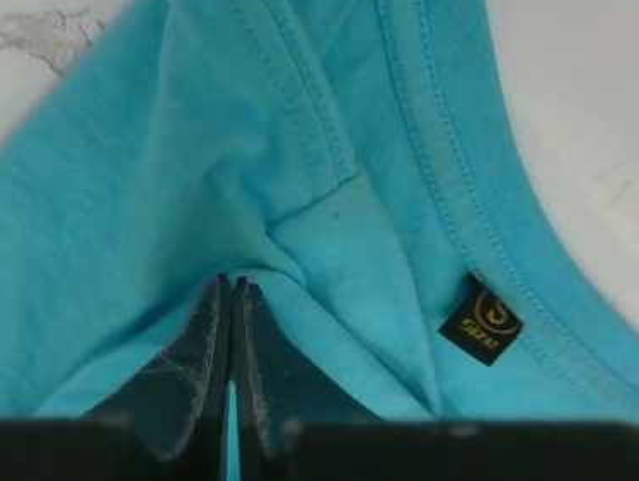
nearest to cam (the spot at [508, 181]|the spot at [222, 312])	The spot at [222, 312]
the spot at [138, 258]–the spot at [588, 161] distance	0.111 metres
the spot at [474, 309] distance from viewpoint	0.170 metres
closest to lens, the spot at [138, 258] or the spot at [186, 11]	The spot at [186, 11]
